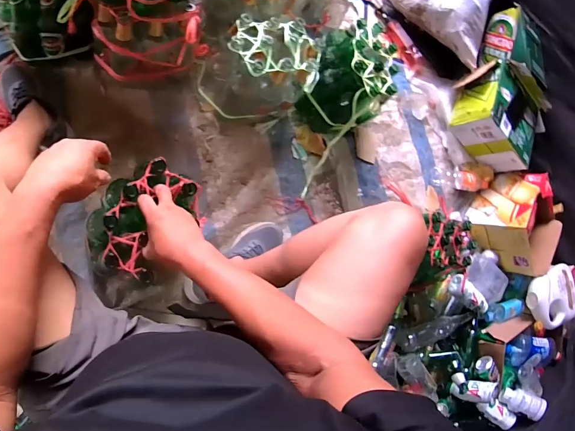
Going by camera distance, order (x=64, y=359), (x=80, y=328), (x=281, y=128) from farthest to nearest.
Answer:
(x=281, y=128)
(x=80, y=328)
(x=64, y=359)

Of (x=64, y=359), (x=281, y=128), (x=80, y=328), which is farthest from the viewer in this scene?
(x=281, y=128)

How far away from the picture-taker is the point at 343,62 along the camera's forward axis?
870 millimetres

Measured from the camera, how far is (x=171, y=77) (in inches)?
33.09

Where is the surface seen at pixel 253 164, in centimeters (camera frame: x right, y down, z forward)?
(-8.7, -13.1, 94.2)

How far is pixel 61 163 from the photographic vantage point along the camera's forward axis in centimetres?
35.4

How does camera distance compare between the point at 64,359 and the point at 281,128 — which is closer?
the point at 64,359

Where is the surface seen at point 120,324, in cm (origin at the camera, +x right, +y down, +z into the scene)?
(-22.3, 15.7, 45.7)

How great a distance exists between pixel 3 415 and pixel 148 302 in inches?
22.19

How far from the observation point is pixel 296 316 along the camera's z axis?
0.436 m

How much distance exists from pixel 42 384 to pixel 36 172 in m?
0.262

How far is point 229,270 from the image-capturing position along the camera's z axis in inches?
19.12

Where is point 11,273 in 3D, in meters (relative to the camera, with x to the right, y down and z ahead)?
(-0.265, 0.063, 0.284)

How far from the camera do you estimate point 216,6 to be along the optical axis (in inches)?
30.81

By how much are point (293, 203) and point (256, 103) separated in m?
0.289

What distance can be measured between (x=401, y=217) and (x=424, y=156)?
2.470 feet

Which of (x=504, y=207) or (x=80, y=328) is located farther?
(x=504, y=207)

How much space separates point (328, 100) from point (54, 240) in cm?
75.9

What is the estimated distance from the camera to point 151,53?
744 mm

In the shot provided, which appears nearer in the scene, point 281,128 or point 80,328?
point 80,328

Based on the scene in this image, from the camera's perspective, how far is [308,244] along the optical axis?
24.46 inches

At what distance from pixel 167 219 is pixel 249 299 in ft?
0.631

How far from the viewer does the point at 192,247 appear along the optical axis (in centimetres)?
51.2
